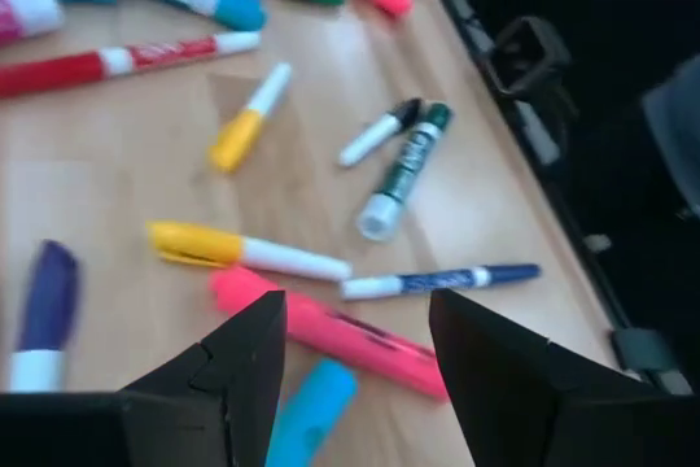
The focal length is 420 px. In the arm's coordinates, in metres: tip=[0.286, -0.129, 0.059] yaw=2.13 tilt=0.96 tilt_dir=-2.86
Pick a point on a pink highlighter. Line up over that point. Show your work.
Pink highlighter: at (348, 334)
Spot straight below the gripper: (283, 376)
Gap right in the picture ≈ 0.022 m
Gap up in the picture ≈ 0.016 m
Picture right, in the arm's axes = (cos(yaw), sin(yaw)) = (cos(2.13), sin(2.13)) = (-0.531, 0.848)
Picture up, in the arm's axes = (-sin(yaw), cos(yaw)) = (-0.848, -0.531)
Move = gap right × picture right + gap up × picture up = 0.022 × (-0.531, 0.848) + 0.016 × (-0.848, -0.531) = (-0.025, 0.010) m
Target = tip + move = (0.286, -0.129) + (-0.025, 0.010) = (0.261, -0.119) m
Distance to move = √((-0.025)² + 0.010²) = 0.027 m
Already lined up (within 0.02 m)? 0.027 ≥ 0.02, so no
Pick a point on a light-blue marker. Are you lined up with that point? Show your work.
Light-blue marker: at (310, 415)
Spot straight below the gripper: (283, 376)
Gap right in the picture ≈ 0.007 m
Gap up in the picture ≈ -0.016 m
Picture right, in the arm's axes = (cos(yaw), sin(yaw)) = (cos(2.13), sin(2.13)) = (-0.531, 0.848)
Picture up, in the arm's axes = (-sin(yaw), cos(yaw)) = (-0.848, -0.531)
Move = gap right × picture right + gap up × picture up = 0.007 × (-0.531, 0.848) + (-0.016) × (-0.848, -0.531) = (0.010, 0.014) m
Target = tip + move = (0.286, -0.129) + (0.010, 0.014) = (0.296, -0.115) m
Distance to move = √(0.010² + 0.014²) = 0.017 m
Lined up (within 0.02 m)? 0.017 < 0.02, so yes
